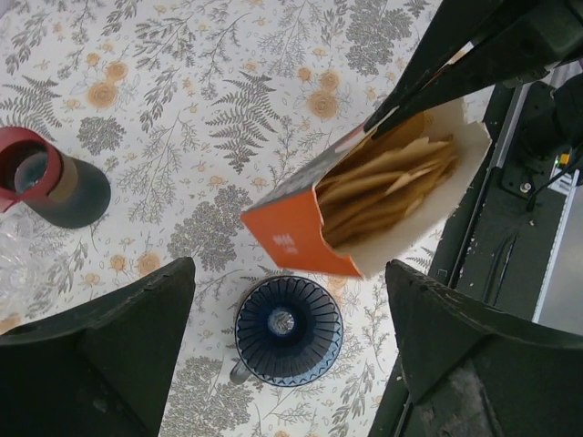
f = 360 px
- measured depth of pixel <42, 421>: 0.063 m
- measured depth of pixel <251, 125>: 0.510 m
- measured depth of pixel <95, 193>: 0.437 m
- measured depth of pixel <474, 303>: 0.096 m
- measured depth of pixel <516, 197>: 0.530 m
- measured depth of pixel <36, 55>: 0.496 m
